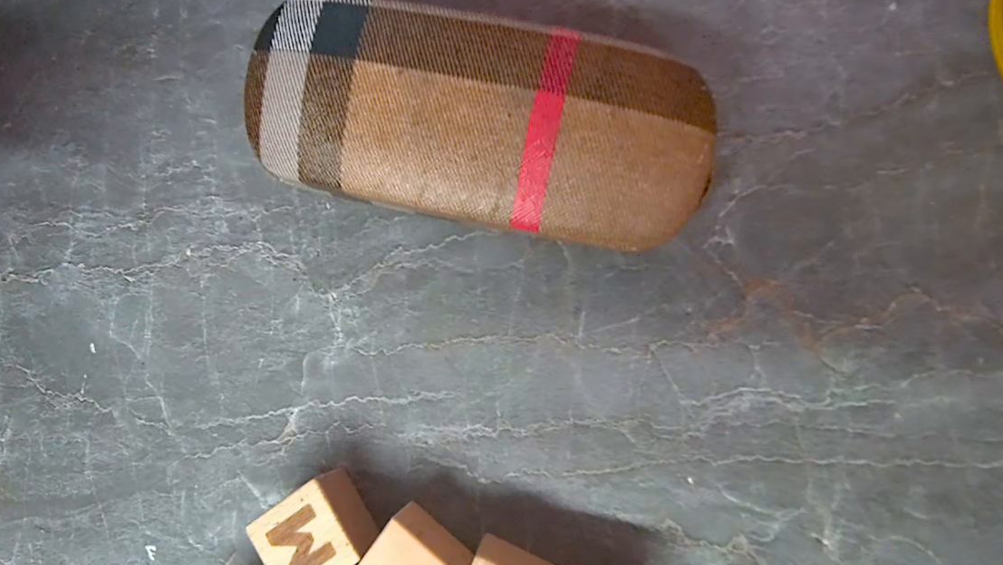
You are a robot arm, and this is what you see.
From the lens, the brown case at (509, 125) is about 19.2 cm away.
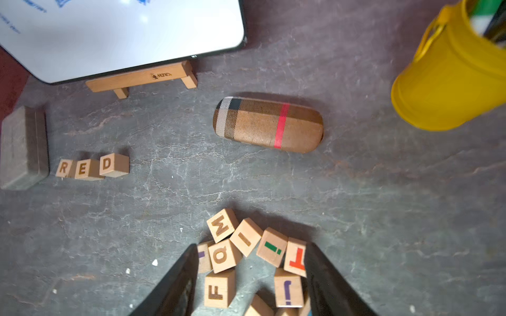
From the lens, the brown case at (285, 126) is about 23.5 cm away.
